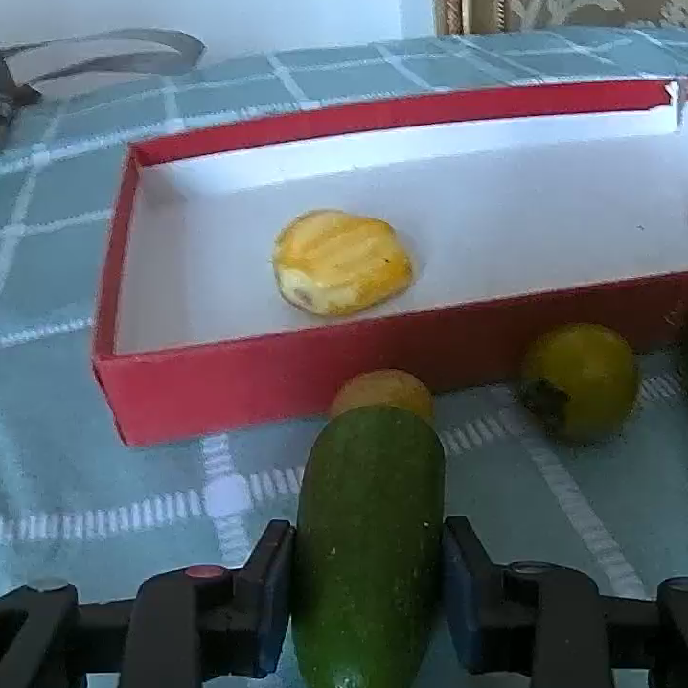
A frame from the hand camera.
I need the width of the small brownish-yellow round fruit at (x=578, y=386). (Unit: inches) 1.3 inches
